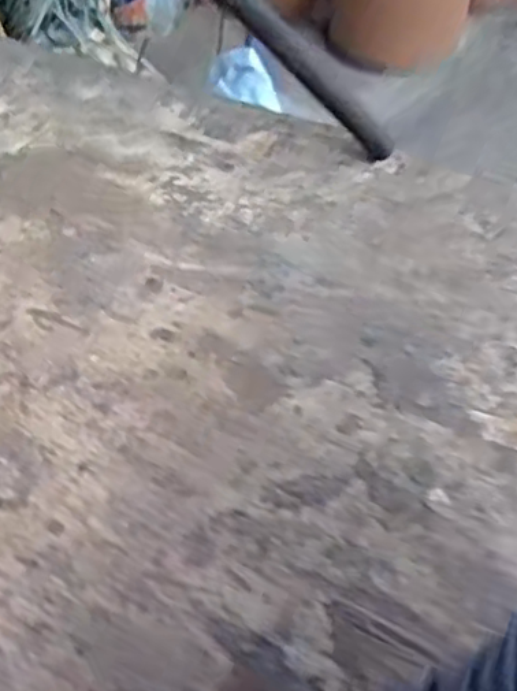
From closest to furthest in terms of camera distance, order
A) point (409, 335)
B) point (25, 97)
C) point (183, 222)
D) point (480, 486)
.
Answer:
1. point (480, 486)
2. point (409, 335)
3. point (183, 222)
4. point (25, 97)

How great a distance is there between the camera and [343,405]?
1.880 ft

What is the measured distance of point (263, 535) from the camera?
51.2 centimetres

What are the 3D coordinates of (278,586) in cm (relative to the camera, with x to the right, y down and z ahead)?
(1.0, 13.1, 49.3)

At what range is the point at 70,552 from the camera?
500mm

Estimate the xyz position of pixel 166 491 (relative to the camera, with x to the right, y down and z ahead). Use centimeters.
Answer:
(-5.6, 8.7, 52.6)

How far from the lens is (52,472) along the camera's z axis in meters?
0.529

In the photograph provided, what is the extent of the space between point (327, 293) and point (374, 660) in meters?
0.260

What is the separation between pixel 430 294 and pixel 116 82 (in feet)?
1.216

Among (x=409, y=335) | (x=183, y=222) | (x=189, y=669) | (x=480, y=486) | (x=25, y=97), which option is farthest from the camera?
(x=25, y=97)

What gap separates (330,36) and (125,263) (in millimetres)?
2054

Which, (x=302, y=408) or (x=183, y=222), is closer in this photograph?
(x=302, y=408)

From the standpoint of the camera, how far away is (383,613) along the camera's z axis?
48.8cm

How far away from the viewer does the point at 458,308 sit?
63.0 centimetres

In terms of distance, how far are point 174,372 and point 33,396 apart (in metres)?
0.095

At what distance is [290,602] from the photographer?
1.604ft

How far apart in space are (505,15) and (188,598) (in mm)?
2427

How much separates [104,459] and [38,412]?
0.187 feet

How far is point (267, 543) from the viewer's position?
508mm

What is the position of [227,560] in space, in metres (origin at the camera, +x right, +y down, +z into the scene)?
(-0.018, 0.120, 0.500)

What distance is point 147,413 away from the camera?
22.08 inches

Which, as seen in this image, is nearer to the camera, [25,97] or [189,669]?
[189,669]

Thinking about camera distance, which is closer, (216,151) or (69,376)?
(69,376)
